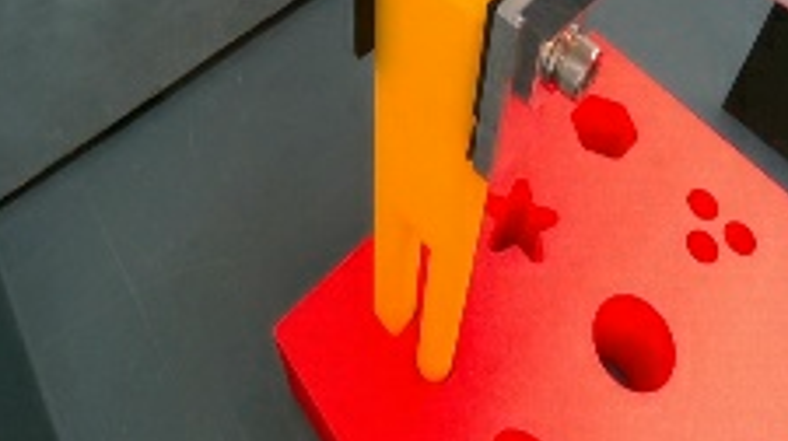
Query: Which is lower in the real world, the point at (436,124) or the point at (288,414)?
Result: the point at (288,414)
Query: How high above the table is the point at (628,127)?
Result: 44 millimeters
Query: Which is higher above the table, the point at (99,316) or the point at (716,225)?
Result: the point at (716,225)
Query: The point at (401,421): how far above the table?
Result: 48 millimeters
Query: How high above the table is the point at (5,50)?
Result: 50 millimeters
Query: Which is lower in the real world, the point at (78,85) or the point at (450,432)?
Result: the point at (78,85)
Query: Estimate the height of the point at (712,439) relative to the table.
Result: 49 millimeters
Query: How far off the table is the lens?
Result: 270 millimeters
